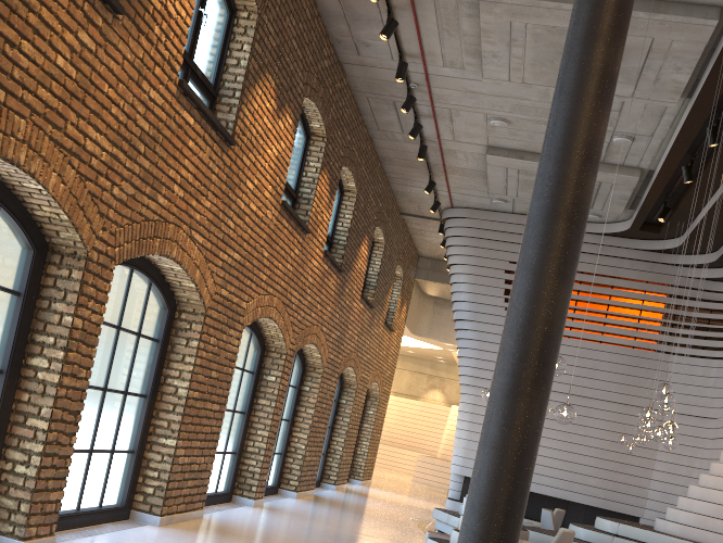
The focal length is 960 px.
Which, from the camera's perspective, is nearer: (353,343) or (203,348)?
(203,348)

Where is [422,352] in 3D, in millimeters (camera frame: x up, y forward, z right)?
(-3140, 37199, 2361)

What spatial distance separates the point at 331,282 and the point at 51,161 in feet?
30.9

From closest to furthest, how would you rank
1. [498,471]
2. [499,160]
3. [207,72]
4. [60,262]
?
[498,471] → [60,262] → [207,72] → [499,160]

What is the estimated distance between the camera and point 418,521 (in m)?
16.7

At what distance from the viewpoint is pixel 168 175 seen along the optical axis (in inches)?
319

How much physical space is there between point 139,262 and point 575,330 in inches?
520

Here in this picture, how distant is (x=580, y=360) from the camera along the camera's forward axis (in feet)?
60.7

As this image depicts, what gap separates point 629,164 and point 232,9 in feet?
25.0

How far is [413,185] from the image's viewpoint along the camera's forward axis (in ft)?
61.7

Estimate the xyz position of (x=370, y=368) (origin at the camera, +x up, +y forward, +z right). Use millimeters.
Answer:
(-2164, 21295, 206)

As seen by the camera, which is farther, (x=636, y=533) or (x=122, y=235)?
(x=636, y=533)

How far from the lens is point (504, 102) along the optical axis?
1359 cm

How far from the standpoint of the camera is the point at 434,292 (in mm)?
31357

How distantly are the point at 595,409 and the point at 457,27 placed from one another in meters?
9.20

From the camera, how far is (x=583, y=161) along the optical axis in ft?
20.7

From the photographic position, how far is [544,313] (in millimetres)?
6146

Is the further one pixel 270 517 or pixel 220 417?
pixel 270 517

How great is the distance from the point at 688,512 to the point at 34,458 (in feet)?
31.7

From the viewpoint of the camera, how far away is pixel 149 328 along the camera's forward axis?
919cm

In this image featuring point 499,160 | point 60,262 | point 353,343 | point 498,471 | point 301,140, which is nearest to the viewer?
point 498,471

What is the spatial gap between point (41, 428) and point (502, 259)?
13.7 meters

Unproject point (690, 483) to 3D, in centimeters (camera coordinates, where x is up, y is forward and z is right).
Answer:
(-375, 1705, 579)
